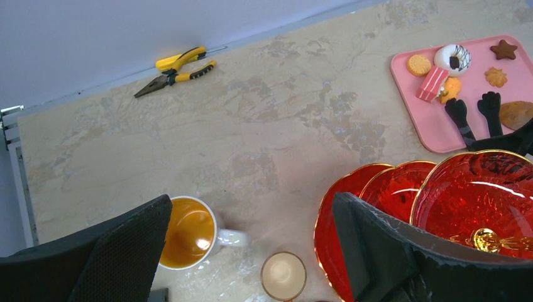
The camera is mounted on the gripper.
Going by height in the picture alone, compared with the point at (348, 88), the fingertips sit lower.
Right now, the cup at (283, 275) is 278 millimetres from the gripper tips.
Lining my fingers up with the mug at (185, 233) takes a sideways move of 127 millimetres left.
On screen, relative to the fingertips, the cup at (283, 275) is lower.
